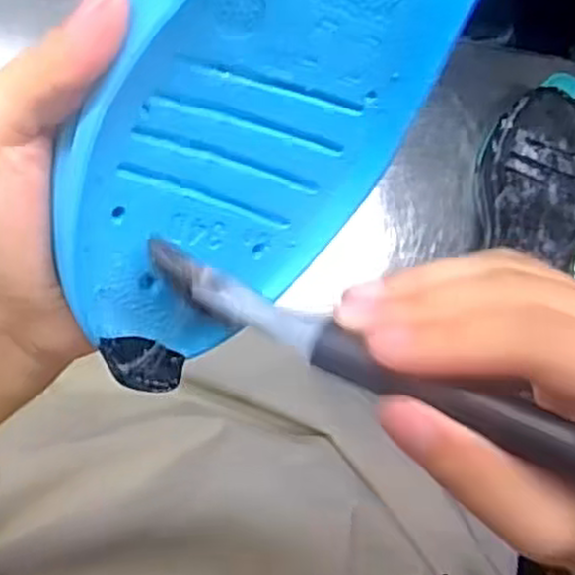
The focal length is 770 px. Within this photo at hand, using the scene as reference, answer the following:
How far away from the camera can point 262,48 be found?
0.681 feet

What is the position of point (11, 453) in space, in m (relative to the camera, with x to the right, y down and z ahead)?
(-0.171, 0.102, 0.464)

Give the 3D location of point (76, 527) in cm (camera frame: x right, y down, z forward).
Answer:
(-12.2, 13.8, 43.5)

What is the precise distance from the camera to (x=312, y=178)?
9.33 inches

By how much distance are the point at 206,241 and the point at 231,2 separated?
0.070m

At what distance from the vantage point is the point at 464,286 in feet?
0.664

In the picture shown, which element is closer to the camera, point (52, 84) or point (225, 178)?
point (52, 84)

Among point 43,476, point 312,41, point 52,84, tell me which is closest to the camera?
point 52,84

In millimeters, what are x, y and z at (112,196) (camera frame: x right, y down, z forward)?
(-49, -25, 212)

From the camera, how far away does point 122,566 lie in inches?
16.31

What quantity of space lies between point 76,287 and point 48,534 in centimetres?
26.8

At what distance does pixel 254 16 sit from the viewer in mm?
200

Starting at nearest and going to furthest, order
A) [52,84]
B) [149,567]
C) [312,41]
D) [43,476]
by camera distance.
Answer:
1. [52,84]
2. [312,41]
3. [149,567]
4. [43,476]

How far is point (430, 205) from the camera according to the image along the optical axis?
1.886 ft

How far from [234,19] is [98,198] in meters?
0.060

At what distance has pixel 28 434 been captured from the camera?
47.5cm

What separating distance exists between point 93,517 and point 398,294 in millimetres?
306

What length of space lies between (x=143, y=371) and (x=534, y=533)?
11.7cm

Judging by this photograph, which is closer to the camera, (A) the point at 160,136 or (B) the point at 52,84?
(B) the point at 52,84

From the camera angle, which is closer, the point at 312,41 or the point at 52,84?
the point at 52,84

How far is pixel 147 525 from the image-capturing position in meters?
0.439

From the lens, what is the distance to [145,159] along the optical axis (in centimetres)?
21.2

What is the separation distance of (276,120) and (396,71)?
0.120 feet
